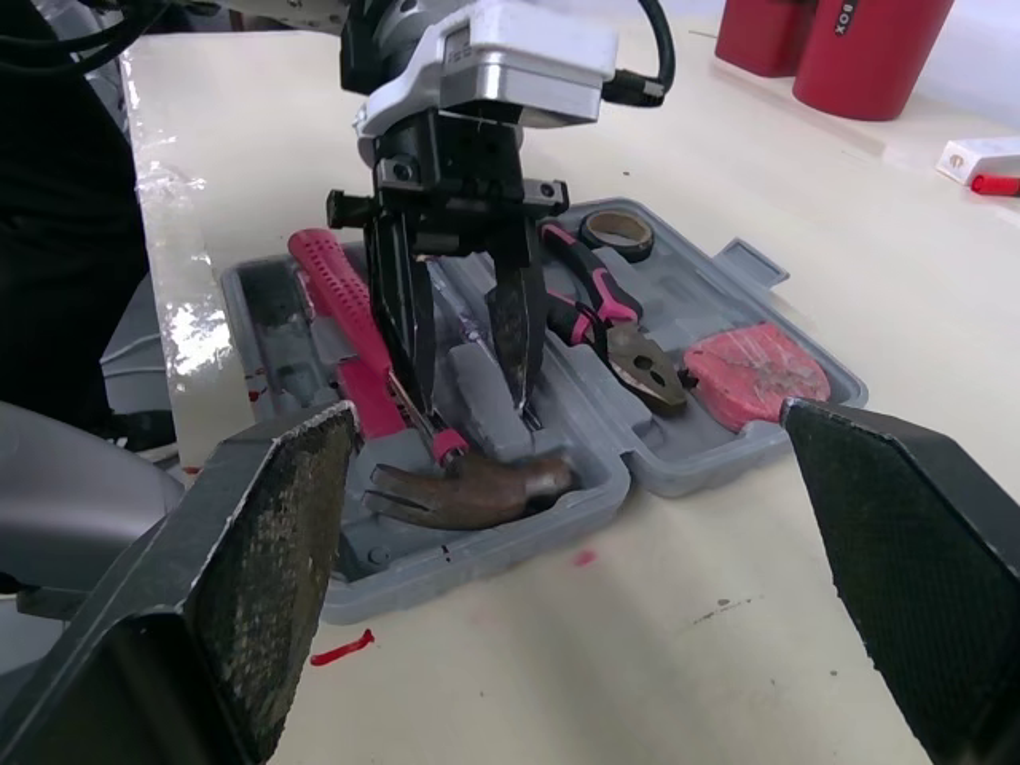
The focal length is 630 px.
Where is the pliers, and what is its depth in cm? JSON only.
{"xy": [615, 325], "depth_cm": 29.1}
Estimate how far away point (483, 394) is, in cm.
25.6
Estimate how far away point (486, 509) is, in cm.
21.3
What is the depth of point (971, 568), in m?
0.060
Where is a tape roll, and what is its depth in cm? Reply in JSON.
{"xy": [615, 230], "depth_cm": 37.1}
